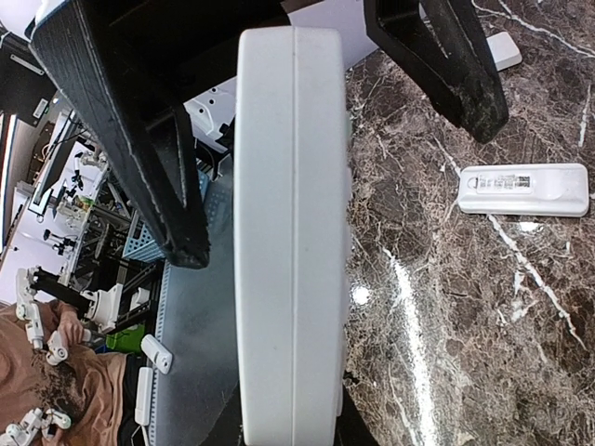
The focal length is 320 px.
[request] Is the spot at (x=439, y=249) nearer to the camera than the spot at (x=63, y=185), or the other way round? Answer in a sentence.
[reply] Measured from the camera, the closer of the spot at (x=63, y=185) and the spot at (x=439, y=249) is the spot at (x=439, y=249).
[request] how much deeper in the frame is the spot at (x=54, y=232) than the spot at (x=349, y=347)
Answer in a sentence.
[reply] In this image, the spot at (x=54, y=232) is behind the spot at (x=349, y=347) by roughly 2.507 m.
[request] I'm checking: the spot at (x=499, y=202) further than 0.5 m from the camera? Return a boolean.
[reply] false
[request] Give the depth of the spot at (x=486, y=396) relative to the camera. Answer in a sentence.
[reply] The distance between the camera and the spot at (x=486, y=396) comes out to 0.204 m.
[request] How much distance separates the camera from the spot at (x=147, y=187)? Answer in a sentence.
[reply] Seen from the camera, the spot at (x=147, y=187) lies at a depth of 0.067 m.
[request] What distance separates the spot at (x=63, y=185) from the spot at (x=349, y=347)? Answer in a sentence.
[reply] The vector from the spot at (x=63, y=185) to the spot at (x=349, y=347) has a length of 3.422 m.
